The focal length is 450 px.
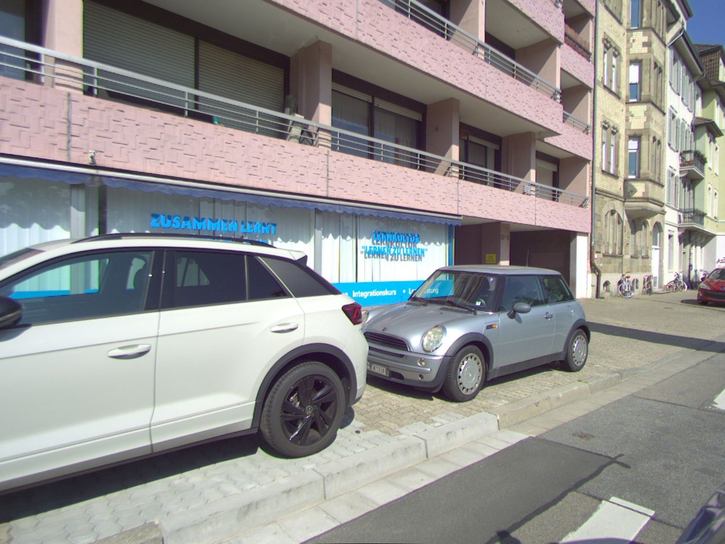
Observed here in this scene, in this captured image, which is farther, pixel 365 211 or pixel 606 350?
pixel 365 211

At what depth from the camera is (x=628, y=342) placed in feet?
29.1

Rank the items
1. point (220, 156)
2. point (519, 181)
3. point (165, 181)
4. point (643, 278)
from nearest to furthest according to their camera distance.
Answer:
point (165, 181), point (220, 156), point (519, 181), point (643, 278)

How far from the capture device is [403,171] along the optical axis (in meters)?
10.4

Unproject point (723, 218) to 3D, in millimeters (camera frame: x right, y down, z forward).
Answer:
(28077, -4029, 34479)

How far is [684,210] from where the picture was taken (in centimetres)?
2865

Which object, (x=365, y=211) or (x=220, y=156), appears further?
(x=365, y=211)

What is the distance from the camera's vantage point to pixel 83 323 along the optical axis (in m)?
2.45

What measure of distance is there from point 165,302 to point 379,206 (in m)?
7.28

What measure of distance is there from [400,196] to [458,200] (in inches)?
88.2

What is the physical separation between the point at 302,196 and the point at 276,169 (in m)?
0.66

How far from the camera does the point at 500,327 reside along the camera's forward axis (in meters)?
5.03

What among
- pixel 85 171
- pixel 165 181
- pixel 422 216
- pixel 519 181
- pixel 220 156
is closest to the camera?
pixel 85 171

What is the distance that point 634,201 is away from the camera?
20.4 metres

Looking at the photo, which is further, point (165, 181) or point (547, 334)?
point (165, 181)

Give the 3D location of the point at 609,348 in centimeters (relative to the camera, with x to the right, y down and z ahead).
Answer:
(447, 134, 809)

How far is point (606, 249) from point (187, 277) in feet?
65.0

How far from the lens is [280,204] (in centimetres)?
872

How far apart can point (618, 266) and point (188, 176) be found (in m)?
19.1

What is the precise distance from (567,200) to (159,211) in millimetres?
16259

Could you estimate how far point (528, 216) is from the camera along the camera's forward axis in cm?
1439

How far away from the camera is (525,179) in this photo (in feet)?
48.7

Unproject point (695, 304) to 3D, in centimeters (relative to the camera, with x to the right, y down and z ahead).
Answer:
(1271, 119, 1696)
